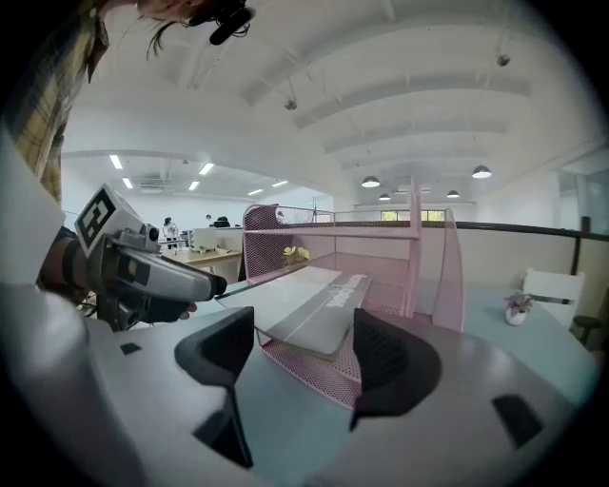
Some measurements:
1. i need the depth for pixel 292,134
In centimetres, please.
About 308.6 cm.
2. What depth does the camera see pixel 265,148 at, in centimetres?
About 278.8 cm.
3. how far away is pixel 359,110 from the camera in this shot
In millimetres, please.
About 2446 mm.
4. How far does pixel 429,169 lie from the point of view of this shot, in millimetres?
About 3440 mm.
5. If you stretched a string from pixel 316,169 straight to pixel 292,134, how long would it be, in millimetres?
About 1231 mm.
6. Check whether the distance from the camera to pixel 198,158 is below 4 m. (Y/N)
Y.
